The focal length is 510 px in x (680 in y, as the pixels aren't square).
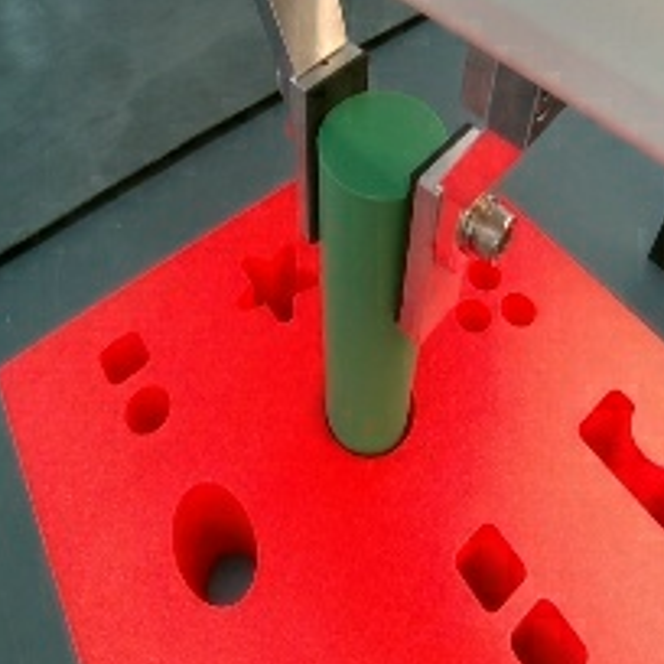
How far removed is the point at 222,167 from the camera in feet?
1.202

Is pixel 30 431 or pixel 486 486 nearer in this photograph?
pixel 486 486

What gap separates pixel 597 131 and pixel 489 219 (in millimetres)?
317

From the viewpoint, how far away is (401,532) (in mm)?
172

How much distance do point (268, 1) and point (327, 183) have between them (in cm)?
3.4

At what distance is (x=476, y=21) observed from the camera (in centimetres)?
7.4

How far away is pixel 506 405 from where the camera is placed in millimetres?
195

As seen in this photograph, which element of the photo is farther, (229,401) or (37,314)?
(37,314)

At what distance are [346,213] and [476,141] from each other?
3.2 cm

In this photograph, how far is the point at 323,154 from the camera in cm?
12.5

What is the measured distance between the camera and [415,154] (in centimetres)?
12.4

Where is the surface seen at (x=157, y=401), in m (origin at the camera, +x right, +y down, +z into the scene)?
(-0.072, 0.022, 0.210)

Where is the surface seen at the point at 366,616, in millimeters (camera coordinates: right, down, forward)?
(11, 68, 159)

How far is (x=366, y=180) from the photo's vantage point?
120 millimetres

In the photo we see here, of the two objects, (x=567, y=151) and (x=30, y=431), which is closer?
(x=30, y=431)

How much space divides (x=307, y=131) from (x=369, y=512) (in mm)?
99

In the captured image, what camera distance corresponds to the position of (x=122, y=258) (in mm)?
322

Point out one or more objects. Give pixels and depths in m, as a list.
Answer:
- green cylindrical peg (369, 268): 0.131 m
- red block (128, 496): 0.183 m
- star (271, 275): 0.246 m
